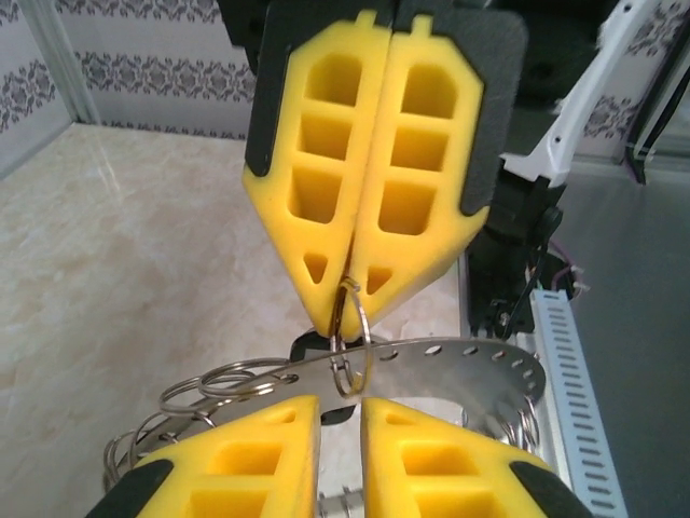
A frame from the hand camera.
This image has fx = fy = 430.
Input: For this image, determine the depth of point 606,412. Use mm.
Output: I'd say 404mm.
Input: Next, the distance between point 658,57 and point 606,412. Use mm.
Output: That's roughly 531mm.
Input: Tell me the distance from the viewpoint to point 143,114. Use mm.
Output: That's 839mm.
Input: I want to know how far point 554,367 is from the camera. Use mm.
Output: The camera is 438mm from point 554,367.
Input: Of point 414,348 and point 658,57, is the latter farther from the camera?
Output: Yes.
Input: Quick check: how far is point 206,439 from point 143,114? Use mm.
Output: Estimated: 909mm.
Input: Tell me the distance from the viewpoint to point 206,439. Use mm.
Output: Roughly 71mm.
Input: What is the depth value of point 74,419? Use mm.
Output: Estimated at 392mm.
